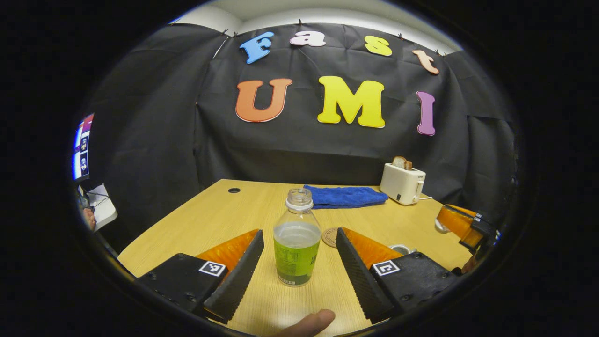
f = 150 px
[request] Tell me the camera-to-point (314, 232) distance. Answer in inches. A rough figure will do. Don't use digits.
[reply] six inches
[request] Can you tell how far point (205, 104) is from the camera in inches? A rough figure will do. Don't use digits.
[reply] twenty-three inches
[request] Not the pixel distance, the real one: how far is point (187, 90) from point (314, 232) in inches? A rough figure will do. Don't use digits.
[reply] thirty-six inches
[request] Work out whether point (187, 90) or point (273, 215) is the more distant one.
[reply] point (187, 90)
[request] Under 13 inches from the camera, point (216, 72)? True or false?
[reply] false
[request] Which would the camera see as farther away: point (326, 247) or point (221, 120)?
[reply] point (221, 120)
